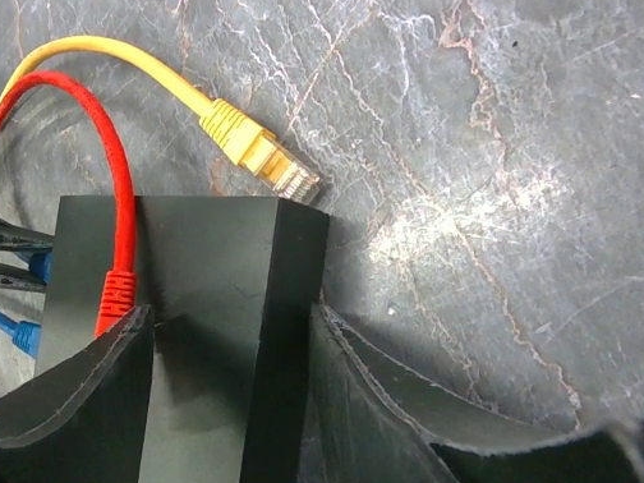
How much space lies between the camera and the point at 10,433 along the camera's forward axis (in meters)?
0.061

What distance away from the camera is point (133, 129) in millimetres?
210

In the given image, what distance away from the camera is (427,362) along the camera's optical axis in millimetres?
138

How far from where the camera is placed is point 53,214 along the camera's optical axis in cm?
23.3

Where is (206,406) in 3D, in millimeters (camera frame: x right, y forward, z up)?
(-30, 138, -43)

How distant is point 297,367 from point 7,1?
27.7cm

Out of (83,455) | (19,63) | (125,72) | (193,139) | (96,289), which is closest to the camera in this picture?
(83,455)

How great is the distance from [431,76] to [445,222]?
1.53 inches

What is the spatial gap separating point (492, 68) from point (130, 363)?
0.109m

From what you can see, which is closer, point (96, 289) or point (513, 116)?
point (513, 116)

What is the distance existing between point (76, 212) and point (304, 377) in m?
0.099

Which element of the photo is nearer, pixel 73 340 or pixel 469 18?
pixel 469 18

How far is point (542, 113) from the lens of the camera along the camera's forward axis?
0.134 metres

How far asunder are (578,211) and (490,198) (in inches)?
0.73

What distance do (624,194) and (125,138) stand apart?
0.168 metres

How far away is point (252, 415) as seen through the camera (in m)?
0.133

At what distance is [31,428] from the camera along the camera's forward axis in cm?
6.5

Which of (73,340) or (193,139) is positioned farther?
(193,139)

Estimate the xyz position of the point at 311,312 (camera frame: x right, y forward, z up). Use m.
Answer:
(-0.003, 0.144, -0.018)

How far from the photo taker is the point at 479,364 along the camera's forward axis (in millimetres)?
132

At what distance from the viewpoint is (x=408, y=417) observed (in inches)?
3.04

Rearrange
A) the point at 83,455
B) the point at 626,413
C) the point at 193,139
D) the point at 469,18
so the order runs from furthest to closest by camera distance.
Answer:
1. the point at 193,139
2. the point at 469,18
3. the point at 626,413
4. the point at 83,455

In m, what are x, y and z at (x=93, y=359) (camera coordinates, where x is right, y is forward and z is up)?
(-0.042, 0.096, -0.022)
